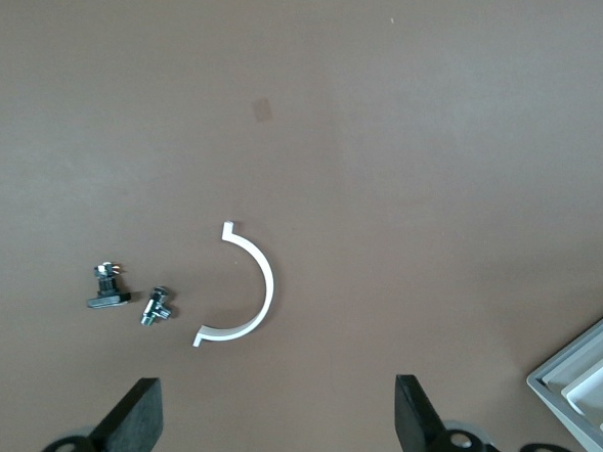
Query: depth of the spot at (x=553, y=209) relative to the spot at (x=152, y=405), how much more
A: 42 cm B: 25 cm C: 122 cm D: 72 cm
Result: A
Query: What's the depth to the spot at (x=573, y=185)?
A: 37 cm B: 25 cm C: 56 cm D: 83 cm
Result: C
Query: how far away is the spot at (x=504, y=178) from the camera in this shot
A: 6 cm B: 13 cm C: 27 cm D: 56 cm
Result: D
Query: Report the depth value at the spot at (x=184, y=298).
A: 18 cm B: 33 cm C: 60 cm
Result: C
Query: distance from camera to the spot at (x=112, y=180)?
A: 118 cm B: 58 cm
Result: B
Query: Tell me how far into the scene the spot at (x=444, y=122) sits, measured from the camera.
A: 13 cm B: 27 cm C: 56 cm D: 115 cm
Result: C
Query: Please give distance of the spot at (x=152, y=405) from the spot at (x=553, y=209).
A: 40 cm B: 26 cm C: 17 cm D: 60 cm
Result: D
